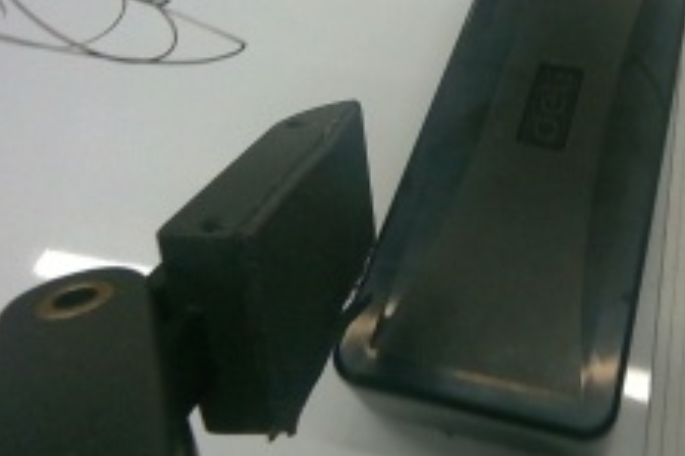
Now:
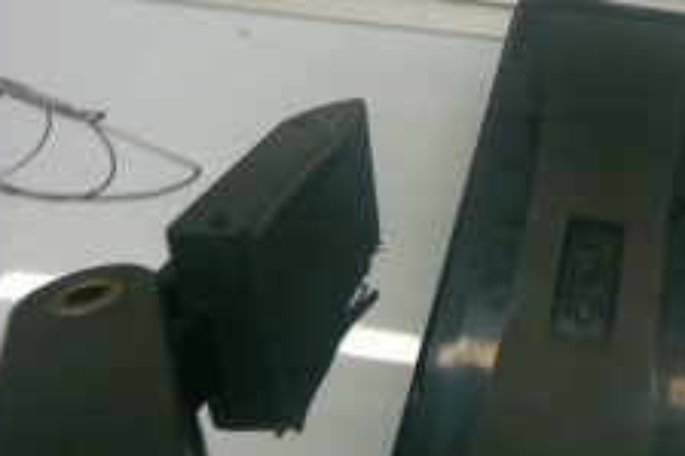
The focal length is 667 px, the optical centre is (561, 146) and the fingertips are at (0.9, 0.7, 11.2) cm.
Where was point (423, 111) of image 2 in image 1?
[427, 10]
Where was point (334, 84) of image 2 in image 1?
out of view
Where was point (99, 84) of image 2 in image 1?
out of view
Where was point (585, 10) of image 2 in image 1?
out of view
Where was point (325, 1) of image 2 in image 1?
out of view
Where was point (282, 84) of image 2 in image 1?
out of view
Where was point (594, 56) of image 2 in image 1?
out of view
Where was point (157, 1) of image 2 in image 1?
out of view
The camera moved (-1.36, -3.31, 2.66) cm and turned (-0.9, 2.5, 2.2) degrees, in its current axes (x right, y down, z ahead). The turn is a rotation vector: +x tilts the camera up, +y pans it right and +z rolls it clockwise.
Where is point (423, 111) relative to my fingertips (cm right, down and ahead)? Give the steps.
Match in image 1: (427, 10)
Lens distortion: small
With the camera's turn undone = (427, 10) rotated by (0.9, -2.5, -2.2) degrees = (391, 4)
Parallax in y = 4 - 111 = -107 px
Pixels from centre = 4 - 146 = -142 px
Depth = (focal length · move down - pixels from centre · move ahead) / parallax = (667 · (-3.31) - (-142) · 2.66) / (-107) = (-2207.77 - (-377.72)) / (-107) = -1830.05 / (-107) = 17.1 cm
Right of the camera = (x - centre x) · depth / focal length = (423 - 561) · 17.1 / 667 = -3.5 cm
Down from the camera = (y - centre y) · depth / focal length = (111 - 146) · 17.1 / 667 = -0.9 cm
Offset = (right, down, depth) - fingertips = (-3.5, -0.9, 17.1) - (0.9, 0.7, 11.2) = (-4.4, -1.6, 5.9) cm
Between the fingers? no
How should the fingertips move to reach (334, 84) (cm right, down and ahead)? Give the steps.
Match in image 1: out of view, so can't triangulate
Depth ≈ 16.6 cm
Right of the camera = (x - centre x) · depth / focal length = (334 - 561) · 16.6 / 667 = -5.6 cm
Down from the camera = (y - centre y) · depth / focal length = (84 - 146) · 16.6 / 667 = -1.5 cm
Offset = (right, down, depth) - fingertips = (-5.6, -1.5, 16.6) - (0.9, 0.7, 11.2) = (-6.5, -2.2, 5.4) cm
Between the fingers? no
